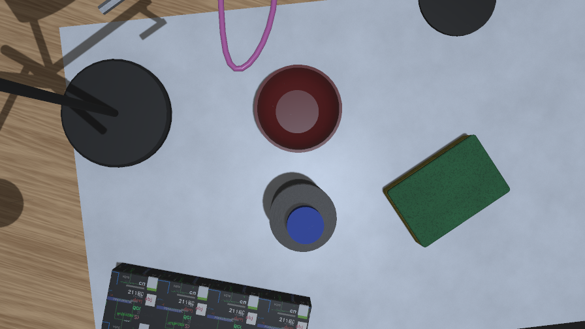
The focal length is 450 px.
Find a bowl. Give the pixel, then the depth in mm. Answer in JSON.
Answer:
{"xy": [298, 108], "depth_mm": 488}

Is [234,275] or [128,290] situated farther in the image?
[234,275]

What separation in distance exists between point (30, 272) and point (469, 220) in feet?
1.604

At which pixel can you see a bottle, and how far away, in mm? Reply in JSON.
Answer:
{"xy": [301, 215], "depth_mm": 358}

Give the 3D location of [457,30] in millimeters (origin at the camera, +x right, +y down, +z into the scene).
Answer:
(181, -148, 490)

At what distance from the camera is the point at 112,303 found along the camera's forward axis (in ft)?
1.510

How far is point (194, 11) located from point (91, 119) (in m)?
0.160

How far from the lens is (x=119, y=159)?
475 millimetres

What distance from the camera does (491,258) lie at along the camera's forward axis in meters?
0.501

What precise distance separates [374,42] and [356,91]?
5.7 cm

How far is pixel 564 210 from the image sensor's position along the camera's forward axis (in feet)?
1.646

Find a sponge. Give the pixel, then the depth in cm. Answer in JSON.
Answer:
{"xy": [446, 190], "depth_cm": 47.1}

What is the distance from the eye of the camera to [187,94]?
0.489 m

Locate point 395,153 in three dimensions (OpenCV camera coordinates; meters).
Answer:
(0.115, -0.013, 0.496)

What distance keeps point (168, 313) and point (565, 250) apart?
0.442 metres

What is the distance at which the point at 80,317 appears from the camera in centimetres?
49.2

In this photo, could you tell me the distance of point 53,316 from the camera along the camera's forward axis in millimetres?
491

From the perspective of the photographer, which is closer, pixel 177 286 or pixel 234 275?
pixel 177 286

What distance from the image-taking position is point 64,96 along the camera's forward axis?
35.8cm
